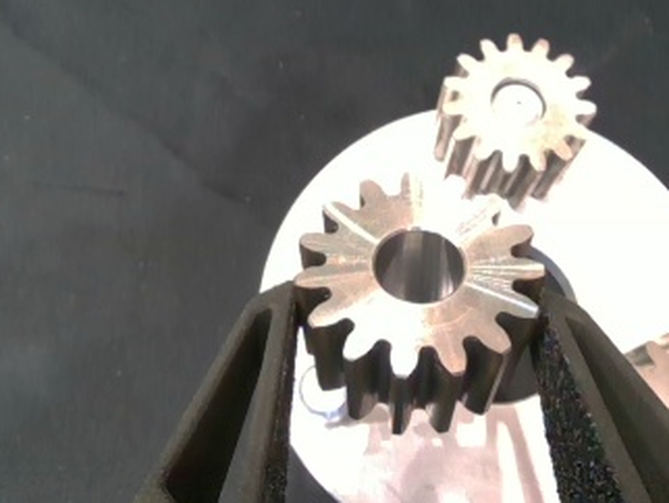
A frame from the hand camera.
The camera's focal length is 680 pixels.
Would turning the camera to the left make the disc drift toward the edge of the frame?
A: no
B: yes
B
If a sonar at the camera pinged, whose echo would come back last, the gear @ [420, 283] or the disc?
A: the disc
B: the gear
A
